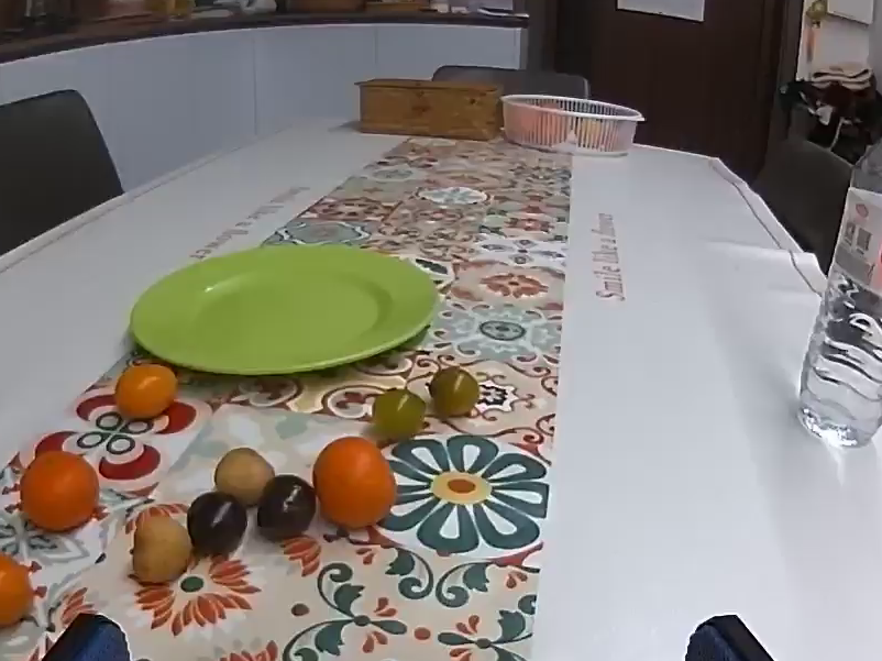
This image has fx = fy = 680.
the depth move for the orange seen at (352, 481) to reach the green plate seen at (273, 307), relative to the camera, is farther
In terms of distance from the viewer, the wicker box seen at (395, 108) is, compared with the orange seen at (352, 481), farther.
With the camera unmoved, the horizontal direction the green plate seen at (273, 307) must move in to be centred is right.
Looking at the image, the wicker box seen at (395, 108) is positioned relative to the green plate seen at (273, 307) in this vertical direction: up.
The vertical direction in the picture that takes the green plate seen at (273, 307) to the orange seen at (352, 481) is down.
